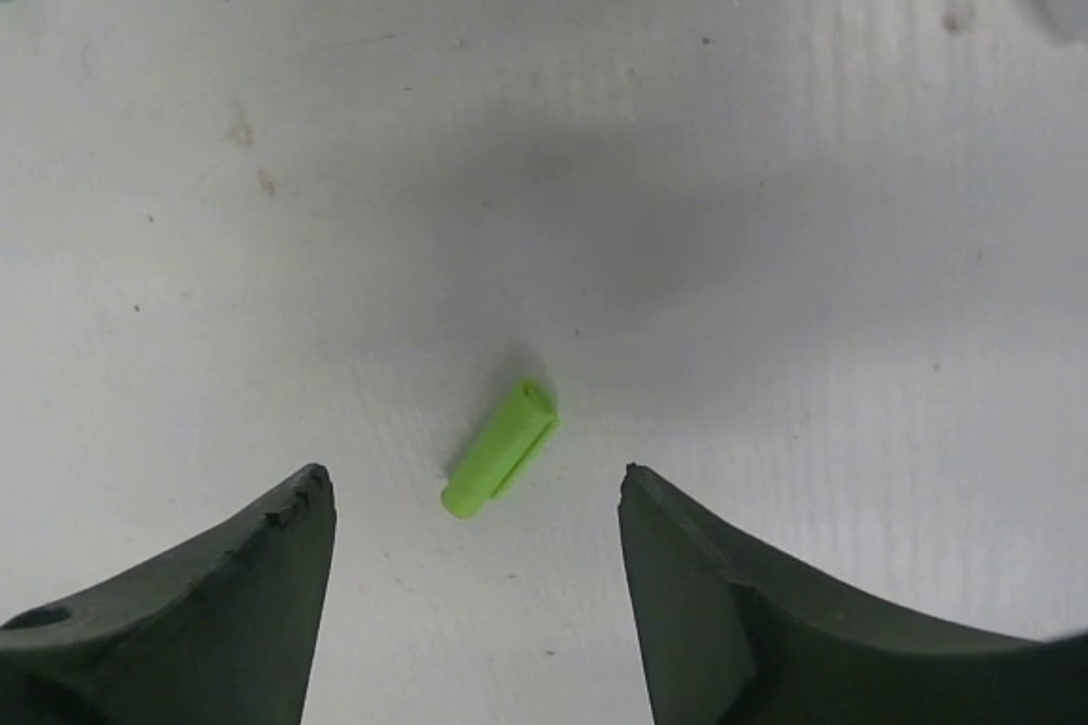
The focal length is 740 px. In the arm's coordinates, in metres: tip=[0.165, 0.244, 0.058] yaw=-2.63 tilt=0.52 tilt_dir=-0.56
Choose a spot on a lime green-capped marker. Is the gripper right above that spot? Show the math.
Lime green-capped marker: pixel (523, 423)
Where the gripper would land: (517, 414)
Gap right in the picture ≈ 0.001 m
Gap up in the picture ≈ -0.002 m
Picture right, in the arm's axes = (cos(yaw), sin(yaw)) = (cos(-2.63), sin(-2.63)) = (-0.872, -0.490)
Picture up, in the arm's axes = (-sin(yaw), cos(yaw)) = (0.490, -0.872)
Move = gap right * picture right + gap up * picture up = 0.001 * (-0.872, -0.490) + (-0.002) * (0.490, -0.872) = (-0.002, 0.001) m
Target = tip + move = (0.165, 0.244) + (-0.002, 0.001) = (0.163, 0.245) m
Distance to move = sqrt((-0.002)^2 + 0.001^2) = 0.002 m
Lined up (within 0.02 m)? 0.002 < 0.02, so yes
